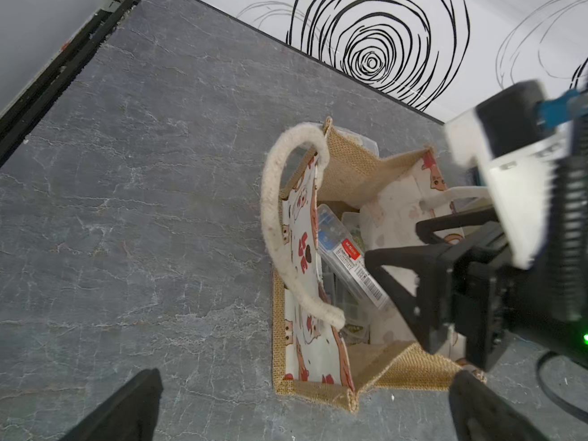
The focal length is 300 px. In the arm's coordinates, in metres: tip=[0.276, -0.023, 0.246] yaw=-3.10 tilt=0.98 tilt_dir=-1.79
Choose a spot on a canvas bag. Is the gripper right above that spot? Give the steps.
Canvas bag: at (357, 166)
Spot straight below the gripper: (219, 374)
Gap right in the picture ≈ 0.100 m
Gap up in the picture ≈ 0.173 m
Picture right, in the arm's axes = (cos(yaw), sin(yaw)) = (cos(-3.10), sin(-3.10)) = (-0.999, -0.042)
Picture up, in the arm's axes = (-sin(yaw), cos(yaw)) = (0.042, -0.999)
Move = gap right * picture right + gap up * picture up = 0.100 * (-0.999, -0.042) + 0.173 * (0.042, -0.999) = (-0.093, -0.177) m
Goal = tip + move = (0.276, -0.023) + (-0.093, -0.177) = (0.183, -0.200) m
Distance to move = sqrt((-0.093)^2 + (-0.177)^2) = 0.200 m
Lined up (within 0.02 m)? 0.200 >= 0.02, so no
